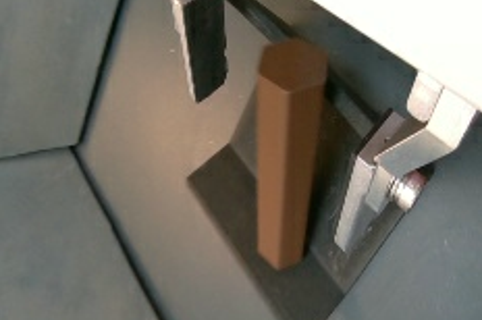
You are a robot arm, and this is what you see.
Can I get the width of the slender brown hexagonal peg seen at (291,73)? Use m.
The width of the slender brown hexagonal peg seen at (291,73) is 0.027 m.
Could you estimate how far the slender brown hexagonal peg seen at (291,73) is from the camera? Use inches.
Measured from the camera, the slender brown hexagonal peg seen at (291,73) is 5.4 in away.
